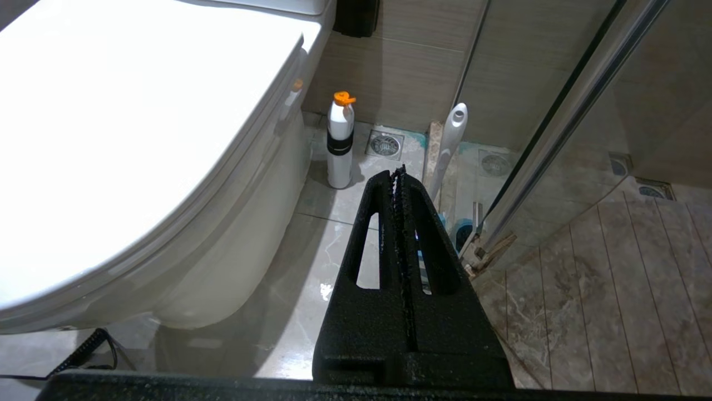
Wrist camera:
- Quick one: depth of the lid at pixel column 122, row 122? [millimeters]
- 409 millimeters
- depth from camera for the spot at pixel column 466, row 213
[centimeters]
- 56.8 centimeters
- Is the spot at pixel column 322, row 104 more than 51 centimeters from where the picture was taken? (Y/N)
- Y
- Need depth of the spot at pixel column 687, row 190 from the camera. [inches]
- 39.9 inches
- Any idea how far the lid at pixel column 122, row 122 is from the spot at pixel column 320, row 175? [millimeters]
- 582 millimeters
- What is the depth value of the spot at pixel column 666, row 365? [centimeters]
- 72.4 centimeters
